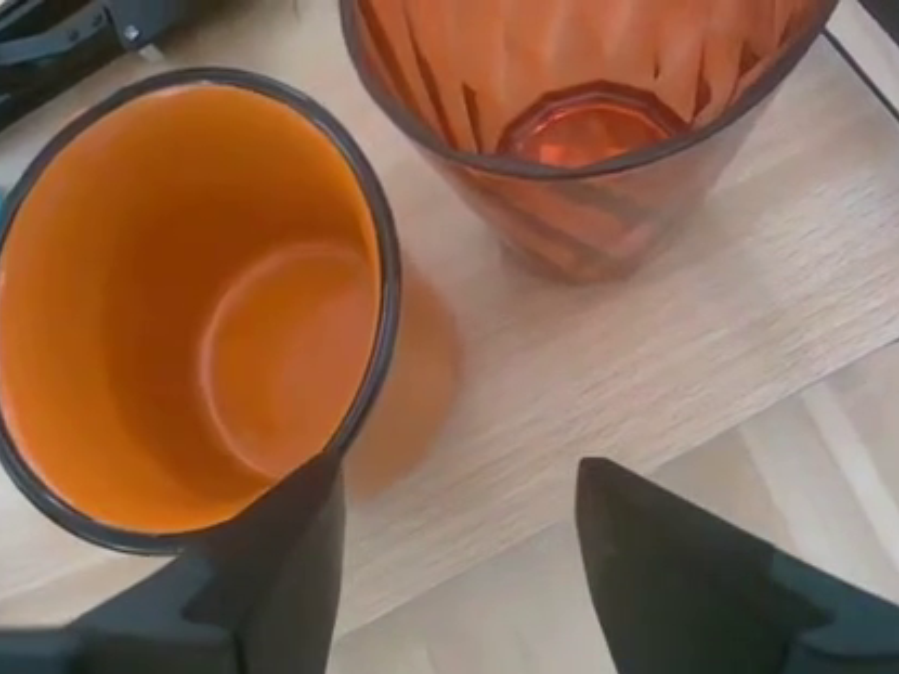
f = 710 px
Which side of the orange mug do I put my fingers on to slide it closer to the gripper, left or right, in the camera view?
A. right
B. left
B.
To slide the orange mug to the horizontal centre of the photo, which way should it move, right or left?
A. right
B. left
A.
